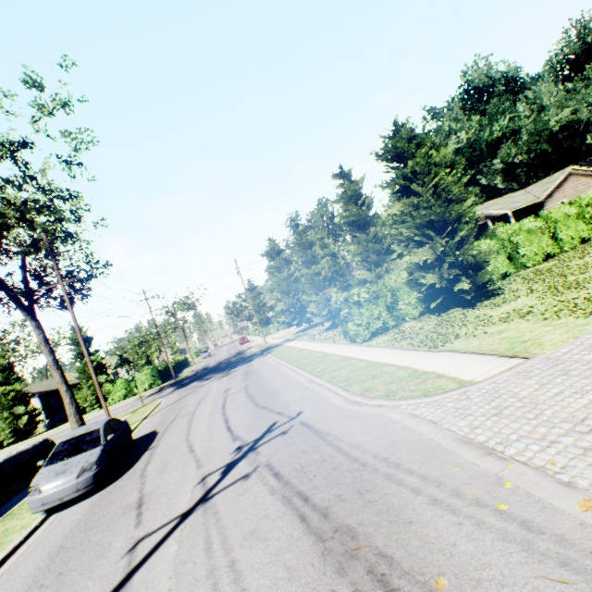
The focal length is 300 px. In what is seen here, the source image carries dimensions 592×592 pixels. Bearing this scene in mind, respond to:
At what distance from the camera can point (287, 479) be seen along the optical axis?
5543 millimetres

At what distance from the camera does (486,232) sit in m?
22.2

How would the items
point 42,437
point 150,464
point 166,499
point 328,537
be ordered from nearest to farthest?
point 328,537, point 166,499, point 150,464, point 42,437

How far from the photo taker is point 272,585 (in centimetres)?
346

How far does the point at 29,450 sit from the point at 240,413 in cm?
1570

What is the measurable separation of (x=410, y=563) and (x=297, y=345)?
69.7ft

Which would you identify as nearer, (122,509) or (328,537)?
(328,537)

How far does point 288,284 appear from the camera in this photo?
35594 millimetres

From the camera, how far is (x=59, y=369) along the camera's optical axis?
19.3m

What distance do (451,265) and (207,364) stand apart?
3630 cm

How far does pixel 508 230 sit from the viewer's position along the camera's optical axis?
1870 cm

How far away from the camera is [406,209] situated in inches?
556

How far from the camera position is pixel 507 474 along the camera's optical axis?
3.74 meters

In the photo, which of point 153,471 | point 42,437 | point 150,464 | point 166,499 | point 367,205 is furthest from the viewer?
point 42,437

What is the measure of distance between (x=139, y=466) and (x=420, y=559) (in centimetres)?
952

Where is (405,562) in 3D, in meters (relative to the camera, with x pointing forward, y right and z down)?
(3.13, 1.16, 2.82)

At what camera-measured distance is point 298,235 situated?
2733 cm

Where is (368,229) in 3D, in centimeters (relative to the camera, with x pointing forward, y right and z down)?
(2350, 576, -525)

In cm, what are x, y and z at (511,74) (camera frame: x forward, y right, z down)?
(5619, 4082, -4205)

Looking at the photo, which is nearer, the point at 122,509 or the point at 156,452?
the point at 122,509

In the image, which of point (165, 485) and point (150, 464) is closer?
point (165, 485)

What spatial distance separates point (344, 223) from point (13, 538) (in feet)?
75.5

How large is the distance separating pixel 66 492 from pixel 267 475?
656 centimetres
